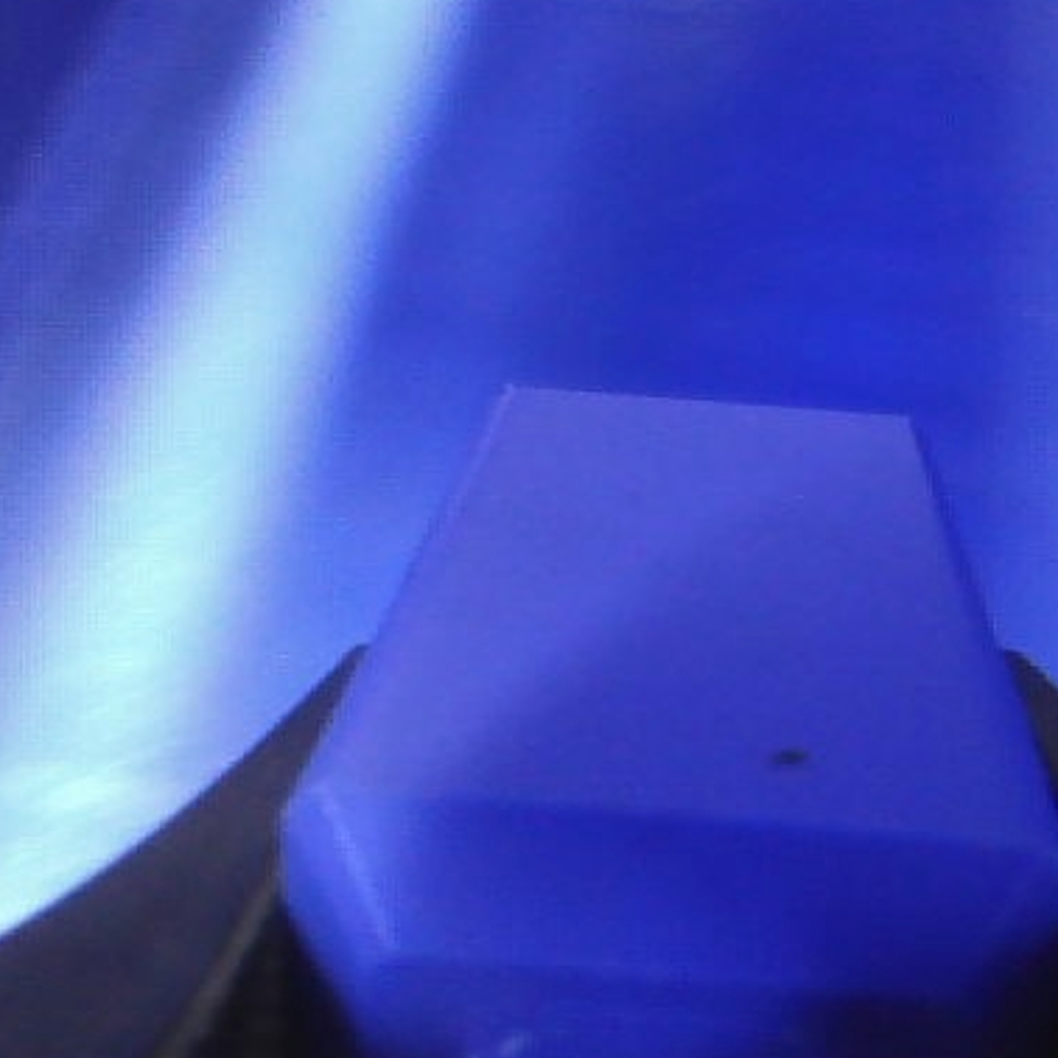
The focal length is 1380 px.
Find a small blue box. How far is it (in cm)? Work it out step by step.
Location: (687, 706)
Endpoints: (314, 755), (1039, 755)
Size in the image = 1039 − 314 = 725 px
Actual size ≈ 4.5 cm
Depth = focal length × actual size ÷ size in the image = 1380 × 4.5 ÷ 725 = 8.6 cm
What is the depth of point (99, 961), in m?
0.073
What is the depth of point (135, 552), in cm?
40.3
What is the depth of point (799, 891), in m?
0.078
